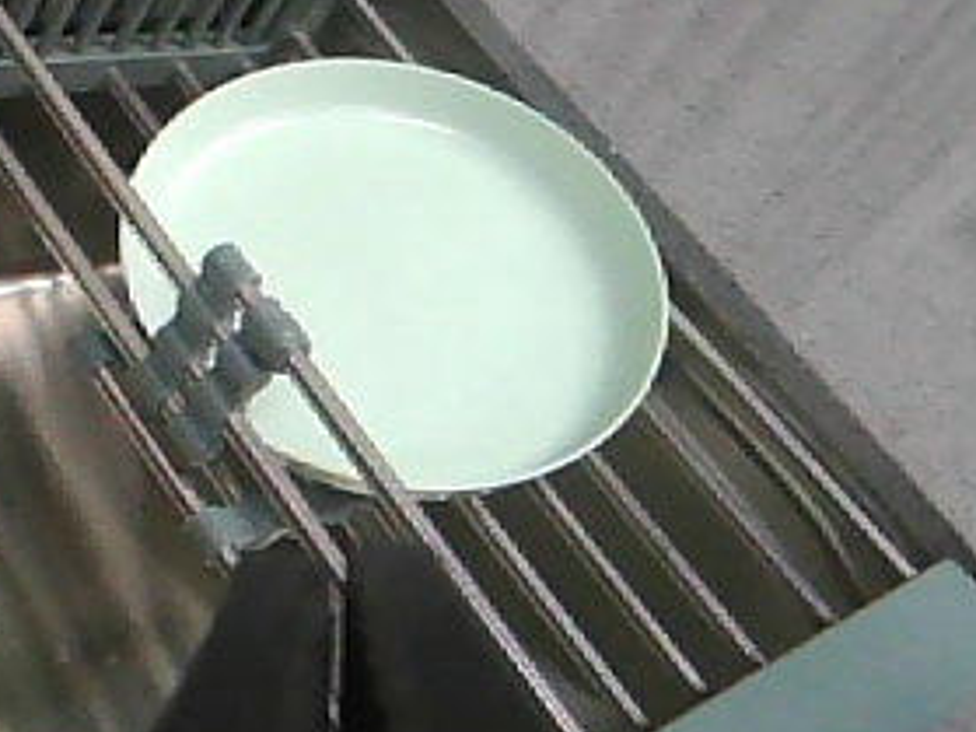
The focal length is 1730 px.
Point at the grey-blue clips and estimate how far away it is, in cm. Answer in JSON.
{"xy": [218, 344], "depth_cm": 49.7}
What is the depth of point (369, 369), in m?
0.563
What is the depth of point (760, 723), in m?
0.443
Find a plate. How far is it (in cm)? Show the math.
Position in the image: (421, 267)
Edges: (264, 72), (607, 432)
Size in the image = √((607 - 264)² + (432 - 72)²) = 497 px
True size ≈ 17.2 cm
Depth = focal length · true size / size in the image = 1730 · 17.2 / 497 = 59.9 cm
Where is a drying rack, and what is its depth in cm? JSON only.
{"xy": [806, 719], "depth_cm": 45.3}
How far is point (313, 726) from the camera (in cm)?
9.2
